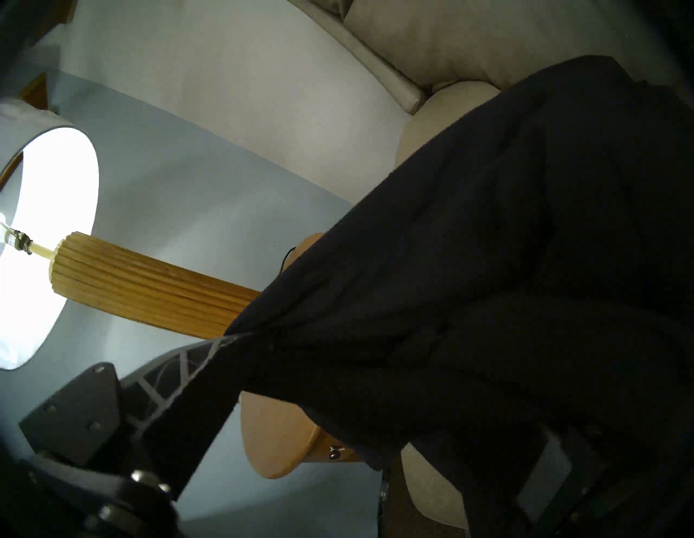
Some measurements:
The distance from the camera to the spot at (377, 97) is 91 centimeters.
The distance from the camera to the spot at (163, 384) is 7 centimeters.
The distance from the camera to the spot at (342, 121) is 101 centimeters.
The distance from the camera to the spot at (257, 178) is 113 centimeters.
The distance from the camera to the spot at (301, 225) is 117 centimeters.
